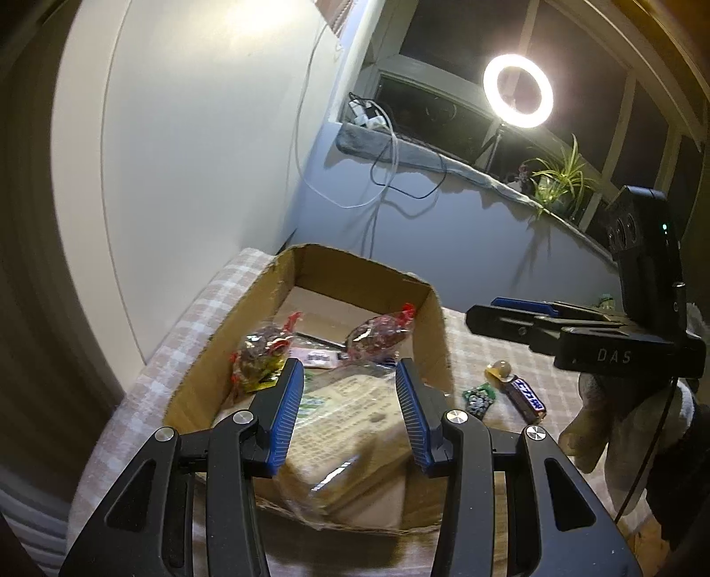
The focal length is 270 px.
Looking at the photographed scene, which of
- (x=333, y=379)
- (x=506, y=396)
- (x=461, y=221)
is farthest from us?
(x=461, y=221)

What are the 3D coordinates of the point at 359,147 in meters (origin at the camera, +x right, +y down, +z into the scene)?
(0.024, -0.376, 0.623)

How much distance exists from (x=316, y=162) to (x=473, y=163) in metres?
1.043

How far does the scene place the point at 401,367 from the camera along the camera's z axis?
0.108m

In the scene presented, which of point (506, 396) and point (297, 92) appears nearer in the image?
point (506, 396)

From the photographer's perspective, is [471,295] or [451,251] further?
[471,295]

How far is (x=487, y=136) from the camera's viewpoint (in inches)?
45.67

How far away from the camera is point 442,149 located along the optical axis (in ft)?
4.117

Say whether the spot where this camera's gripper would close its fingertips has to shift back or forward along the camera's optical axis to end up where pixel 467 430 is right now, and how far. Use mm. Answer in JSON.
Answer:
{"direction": "back", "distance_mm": 64}

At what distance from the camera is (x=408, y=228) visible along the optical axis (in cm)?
73.6

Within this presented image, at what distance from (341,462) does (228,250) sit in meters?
0.316

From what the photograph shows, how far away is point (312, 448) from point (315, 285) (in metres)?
0.228

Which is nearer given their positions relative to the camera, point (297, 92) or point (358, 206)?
point (297, 92)

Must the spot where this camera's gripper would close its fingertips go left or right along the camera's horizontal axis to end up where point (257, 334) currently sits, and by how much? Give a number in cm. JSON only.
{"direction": "left", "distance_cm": 7.1}

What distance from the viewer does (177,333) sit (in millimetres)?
228

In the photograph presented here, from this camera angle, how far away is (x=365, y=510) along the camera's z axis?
0.481 ft

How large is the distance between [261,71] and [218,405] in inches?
13.35

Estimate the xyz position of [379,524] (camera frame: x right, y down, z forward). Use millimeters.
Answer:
(21, 161, 139)

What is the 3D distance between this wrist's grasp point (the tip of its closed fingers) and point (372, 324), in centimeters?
10.7

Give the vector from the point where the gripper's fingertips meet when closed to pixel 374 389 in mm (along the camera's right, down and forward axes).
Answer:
(16, 27, 39)

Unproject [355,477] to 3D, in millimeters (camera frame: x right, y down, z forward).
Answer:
(3, 98, 122)

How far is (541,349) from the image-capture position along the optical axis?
0.114m

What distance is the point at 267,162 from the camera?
1.206ft

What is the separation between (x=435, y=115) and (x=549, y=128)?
2.327 ft

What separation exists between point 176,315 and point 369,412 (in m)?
0.221

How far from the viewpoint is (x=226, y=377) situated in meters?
0.184

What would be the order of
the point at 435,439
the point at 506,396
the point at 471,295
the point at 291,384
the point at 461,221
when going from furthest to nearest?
the point at 471,295
the point at 461,221
the point at 506,396
the point at 291,384
the point at 435,439
